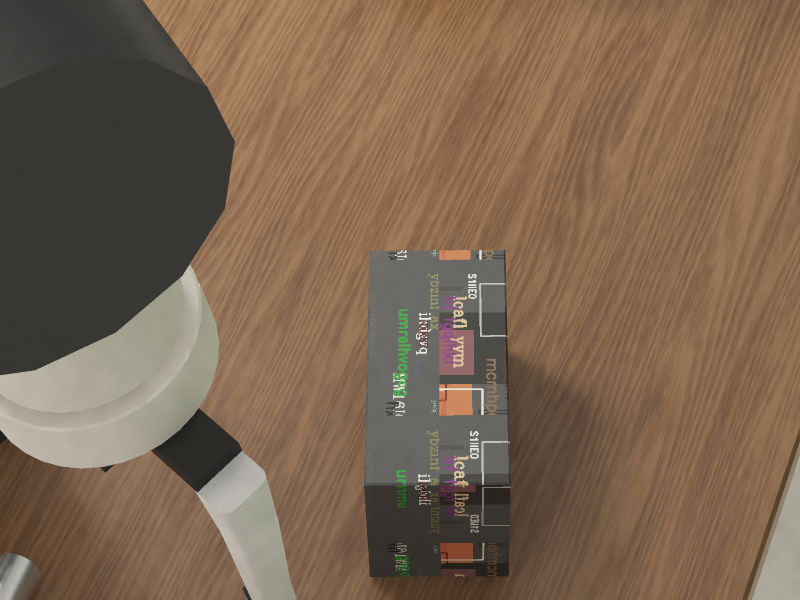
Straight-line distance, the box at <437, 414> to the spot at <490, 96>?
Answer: around 26.3 cm
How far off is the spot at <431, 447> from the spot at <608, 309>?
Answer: around 17.0 cm
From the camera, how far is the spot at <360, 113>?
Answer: around 119.5 cm
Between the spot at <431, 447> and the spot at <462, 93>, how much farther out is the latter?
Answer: around 22.4 cm
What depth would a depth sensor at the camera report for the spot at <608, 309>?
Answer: around 111.2 cm
